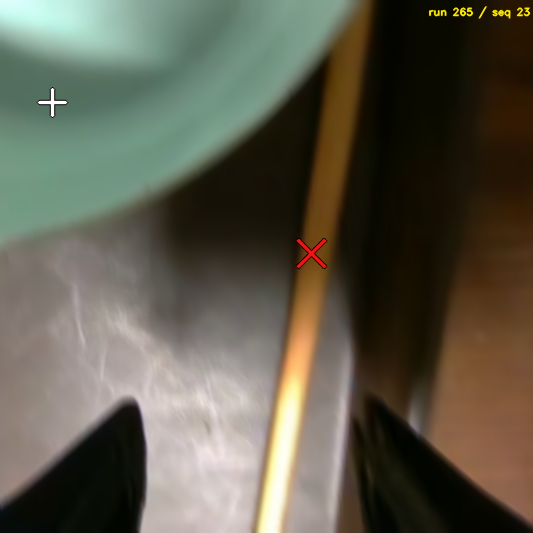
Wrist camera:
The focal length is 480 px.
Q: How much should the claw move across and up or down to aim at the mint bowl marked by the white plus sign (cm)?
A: 4.0 left, then 6.0 up
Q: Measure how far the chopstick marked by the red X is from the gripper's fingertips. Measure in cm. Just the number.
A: 4.2
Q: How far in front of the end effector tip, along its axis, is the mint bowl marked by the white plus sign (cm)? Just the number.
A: 3.4
